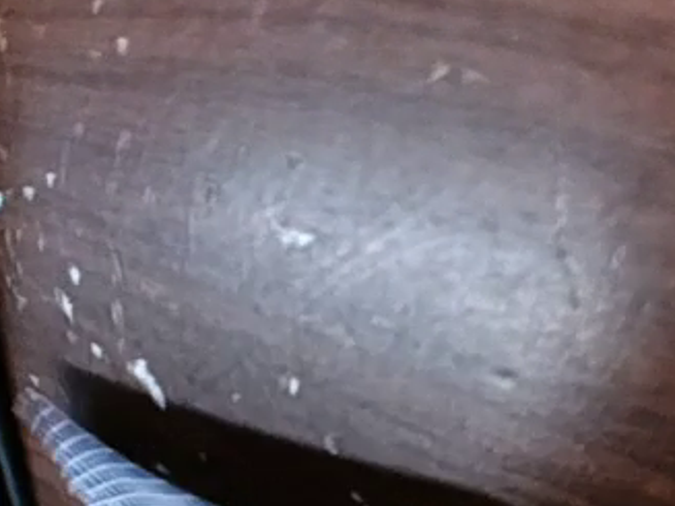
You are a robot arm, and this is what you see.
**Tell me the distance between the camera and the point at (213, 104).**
83 millimeters

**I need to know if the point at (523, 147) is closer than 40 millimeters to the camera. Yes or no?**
no

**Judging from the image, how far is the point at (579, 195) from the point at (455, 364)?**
24 millimeters

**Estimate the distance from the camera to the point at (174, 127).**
88 millimeters

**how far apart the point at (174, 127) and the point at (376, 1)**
33 millimeters

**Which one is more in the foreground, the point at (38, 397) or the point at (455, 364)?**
the point at (455, 364)

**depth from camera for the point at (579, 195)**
62 millimeters

